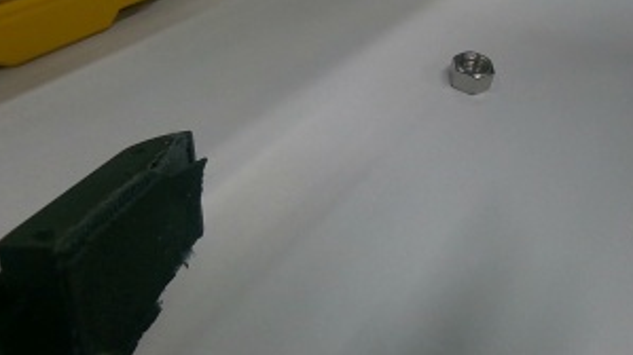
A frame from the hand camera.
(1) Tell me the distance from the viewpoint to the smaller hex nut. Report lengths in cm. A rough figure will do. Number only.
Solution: 25
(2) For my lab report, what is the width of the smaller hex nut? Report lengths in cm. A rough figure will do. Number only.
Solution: 2
